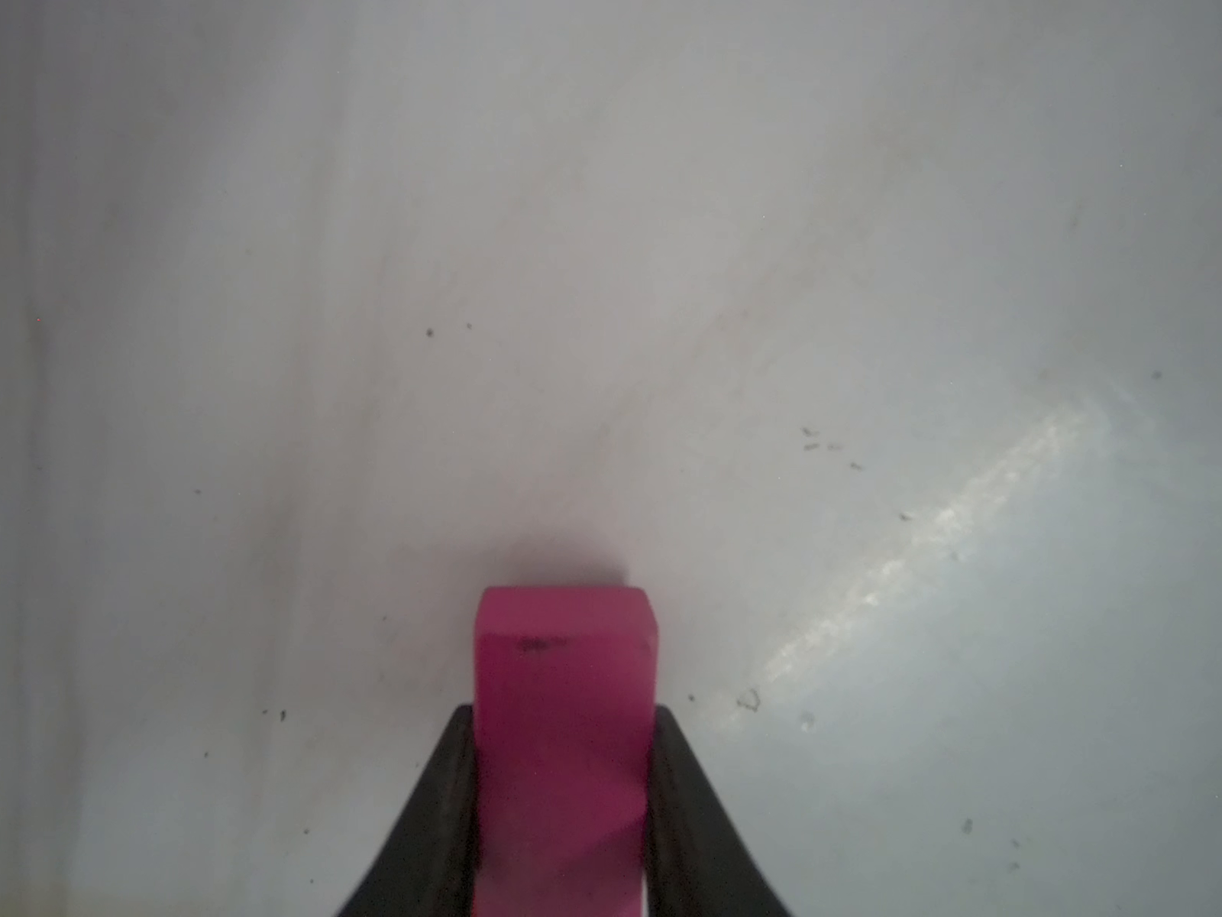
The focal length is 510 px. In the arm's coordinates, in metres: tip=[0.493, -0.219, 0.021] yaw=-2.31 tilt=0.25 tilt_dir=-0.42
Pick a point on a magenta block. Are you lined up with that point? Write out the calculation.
Magenta block: at (563, 651)
Where the gripper would land: (563, 737)
Error right in the image ≈ 0.001 m
Error up in the image ≈ 0.025 m
Image right, in the arm's axes = (cos(yaw), sin(yaw)) = (cos(-2.31), sin(-2.31)) = (-0.674, -0.739)
Image up, in the arm's axes = (-sin(yaw), cos(yaw)) = (0.739, -0.674)
Move = error right × image right + error up × image up = 0.001 × (-0.674, -0.739) + 0.025 × (0.739, -0.674) = (0.018, -0.018) m
Target = tip + move = (0.493, -0.219) + (0.018, -0.018) = (0.511, -0.237) m
Length of the move = √(0.018² + (-0.018)²) = 0.025 m
Lined up (within 0.02 m)? 0.025 ≥ 0.02, so no
